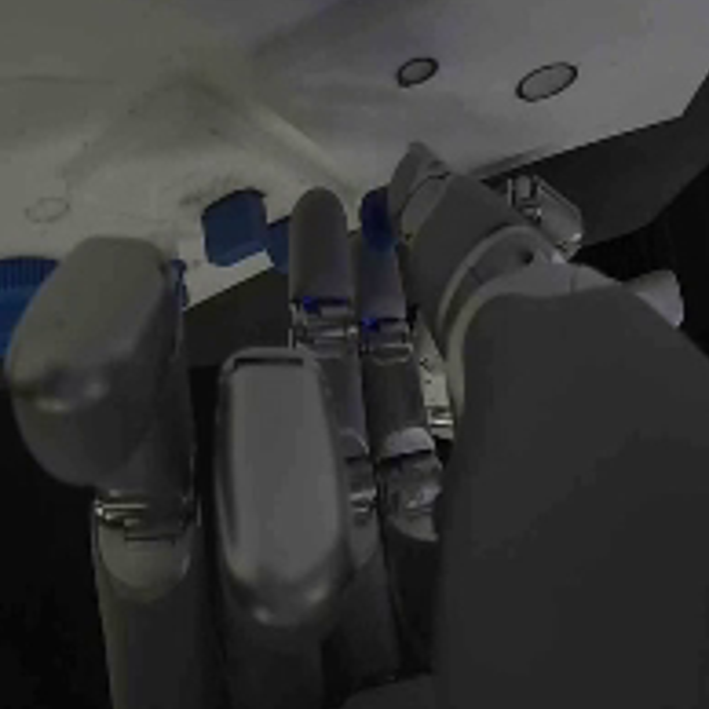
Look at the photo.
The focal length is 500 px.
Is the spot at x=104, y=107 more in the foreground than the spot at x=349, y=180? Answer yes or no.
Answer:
yes
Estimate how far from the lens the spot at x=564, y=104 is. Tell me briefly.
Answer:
Estimated at 16.8 cm.
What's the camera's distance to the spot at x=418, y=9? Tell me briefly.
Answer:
Roughly 10.6 cm.
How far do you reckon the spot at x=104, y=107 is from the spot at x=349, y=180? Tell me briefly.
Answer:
Looks like 10.4 cm.
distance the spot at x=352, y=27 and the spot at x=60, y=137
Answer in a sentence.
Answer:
I get 8.3 cm.
